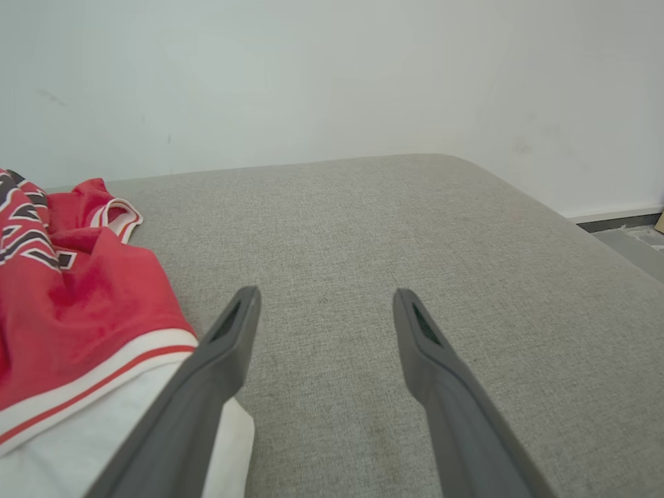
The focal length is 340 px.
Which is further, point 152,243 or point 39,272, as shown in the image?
point 152,243

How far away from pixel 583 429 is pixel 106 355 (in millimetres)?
235

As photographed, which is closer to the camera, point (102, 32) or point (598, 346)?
point (598, 346)

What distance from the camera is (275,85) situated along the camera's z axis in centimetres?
58.9

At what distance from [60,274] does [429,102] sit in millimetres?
672

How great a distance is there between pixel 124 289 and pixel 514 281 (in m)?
0.254

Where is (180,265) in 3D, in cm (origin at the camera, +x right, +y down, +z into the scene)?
(-11.3, 1.3, 24.8)

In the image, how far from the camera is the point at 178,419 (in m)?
0.063

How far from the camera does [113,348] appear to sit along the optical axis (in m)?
0.144

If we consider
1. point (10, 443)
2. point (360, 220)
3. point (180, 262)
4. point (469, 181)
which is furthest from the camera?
point (469, 181)

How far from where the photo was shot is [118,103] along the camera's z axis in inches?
21.54

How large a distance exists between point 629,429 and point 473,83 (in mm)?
666

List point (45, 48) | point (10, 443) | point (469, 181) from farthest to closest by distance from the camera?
point (45, 48), point (469, 181), point (10, 443)

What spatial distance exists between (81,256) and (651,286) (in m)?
0.421

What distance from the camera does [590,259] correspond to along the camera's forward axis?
29.0 centimetres

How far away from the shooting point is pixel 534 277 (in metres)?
0.258

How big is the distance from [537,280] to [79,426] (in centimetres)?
29.0

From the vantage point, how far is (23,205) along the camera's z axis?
0.653ft

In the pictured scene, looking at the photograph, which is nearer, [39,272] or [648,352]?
[39,272]

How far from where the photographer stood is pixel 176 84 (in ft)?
1.812

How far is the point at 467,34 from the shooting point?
2.013 feet

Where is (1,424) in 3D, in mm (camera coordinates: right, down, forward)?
(-141, 75, 135)

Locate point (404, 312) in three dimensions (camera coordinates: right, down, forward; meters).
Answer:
(0.020, 0.018, 0.095)
